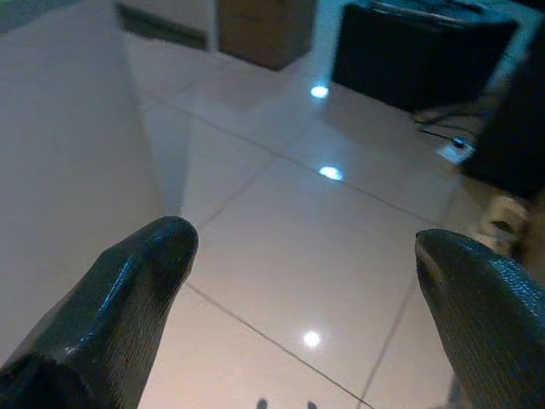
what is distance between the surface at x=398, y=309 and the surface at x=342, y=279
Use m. Around 0.150 m, point to point.
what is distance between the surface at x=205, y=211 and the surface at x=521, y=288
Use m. Around 1.017 m, point to point.
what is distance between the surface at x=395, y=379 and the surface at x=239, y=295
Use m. Around 0.395 m, point to point.
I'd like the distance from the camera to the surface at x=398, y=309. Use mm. 886 mm or so.
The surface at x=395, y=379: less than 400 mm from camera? no
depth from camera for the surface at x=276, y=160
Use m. That's 1.198 m.
